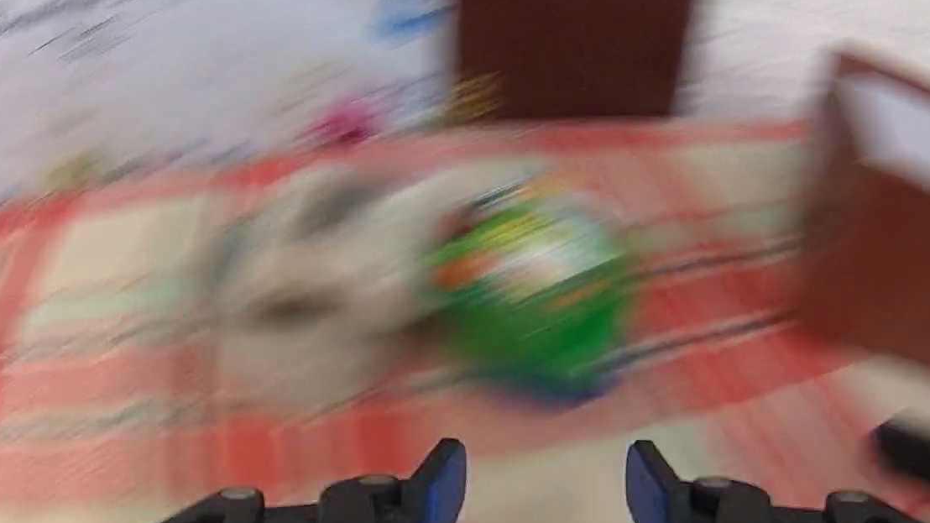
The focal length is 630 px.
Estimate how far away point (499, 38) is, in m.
0.397
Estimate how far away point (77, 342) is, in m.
0.233
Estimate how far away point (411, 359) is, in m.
0.259
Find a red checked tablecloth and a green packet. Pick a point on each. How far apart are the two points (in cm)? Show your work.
Red checked tablecloth: pixel (100, 373), depth ≈ 22.3 cm
Green packet: pixel (529, 291), depth ≈ 22.0 cm
Difference across the image ≈ 19.1 cm
Depth difference = 22.3 − 22.0 = 0.3 cm
Total distance = √(difference across the image² + depth difference²) = √(19.1² + 0.3²) = 19.1 cm
